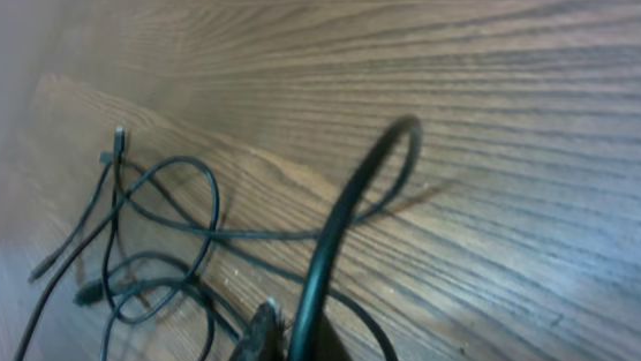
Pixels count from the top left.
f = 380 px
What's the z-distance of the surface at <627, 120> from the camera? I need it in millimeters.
160 mm from the camera.

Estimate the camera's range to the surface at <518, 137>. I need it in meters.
Maybe 0.181 m.

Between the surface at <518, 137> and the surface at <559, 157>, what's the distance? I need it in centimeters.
Just about 2.0 cm.

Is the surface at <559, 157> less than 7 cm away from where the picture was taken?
no

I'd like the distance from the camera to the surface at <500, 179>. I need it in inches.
Close to 7.1 in.

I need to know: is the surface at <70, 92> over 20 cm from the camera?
yes

